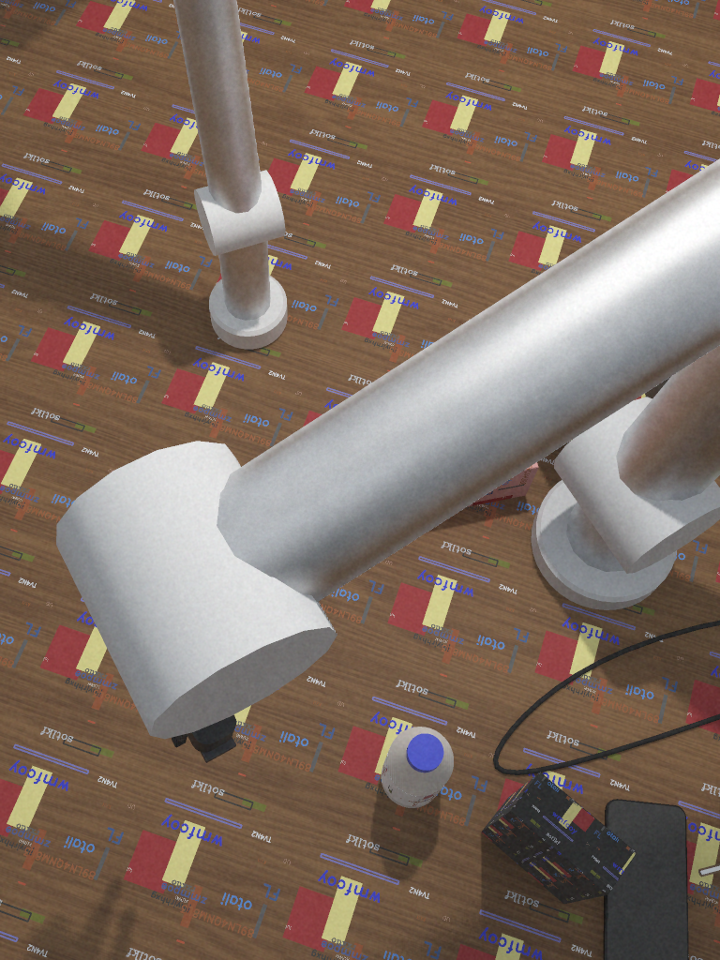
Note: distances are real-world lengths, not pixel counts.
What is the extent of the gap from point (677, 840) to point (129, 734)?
0.52m

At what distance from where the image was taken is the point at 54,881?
3.233 ft

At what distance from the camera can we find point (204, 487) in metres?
0.57

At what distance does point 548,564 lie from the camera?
3.575 ft

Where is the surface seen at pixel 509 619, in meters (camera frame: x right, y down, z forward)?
(0.149, 0.138, 1.100)

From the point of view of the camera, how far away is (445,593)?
1.11m

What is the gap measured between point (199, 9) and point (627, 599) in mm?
655

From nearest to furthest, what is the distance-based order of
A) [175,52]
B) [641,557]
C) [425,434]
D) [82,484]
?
[425,434] → [641,557] → [82,484] → [175,52]

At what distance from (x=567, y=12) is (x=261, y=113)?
1.401 feet

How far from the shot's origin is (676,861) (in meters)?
1.01

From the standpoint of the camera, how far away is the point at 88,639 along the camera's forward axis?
1.07 metres

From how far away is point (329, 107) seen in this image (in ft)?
4.42

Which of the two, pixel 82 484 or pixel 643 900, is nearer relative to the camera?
pixel 643 900

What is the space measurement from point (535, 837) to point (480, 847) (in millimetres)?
150

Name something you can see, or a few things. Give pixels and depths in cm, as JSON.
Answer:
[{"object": "box", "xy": [559, 842], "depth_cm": 86.2}]

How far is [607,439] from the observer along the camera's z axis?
0.96 meters

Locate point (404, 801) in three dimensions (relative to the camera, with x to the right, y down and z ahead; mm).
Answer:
(40, 287, 991)

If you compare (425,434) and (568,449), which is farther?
(568,449)
